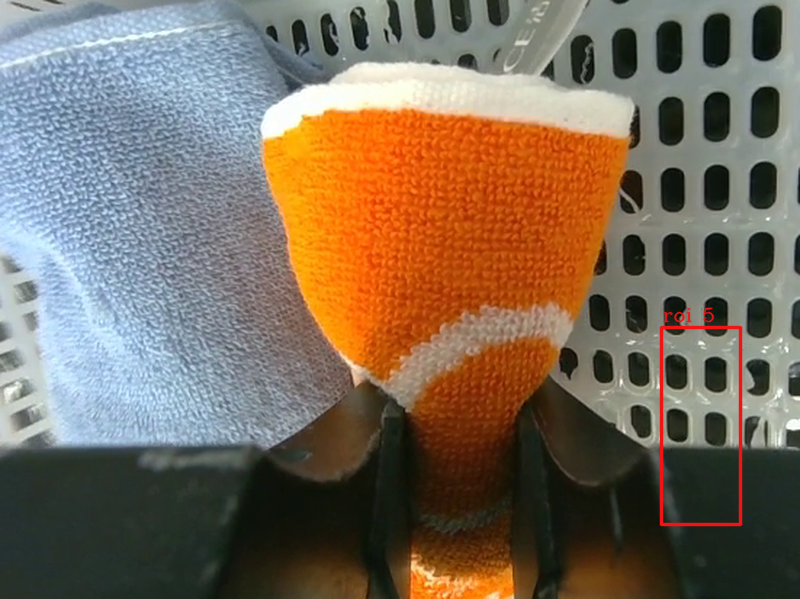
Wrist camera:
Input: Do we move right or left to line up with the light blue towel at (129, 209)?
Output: left
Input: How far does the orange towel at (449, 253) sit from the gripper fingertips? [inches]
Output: 2.7
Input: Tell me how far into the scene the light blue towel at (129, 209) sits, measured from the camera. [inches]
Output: 4.9
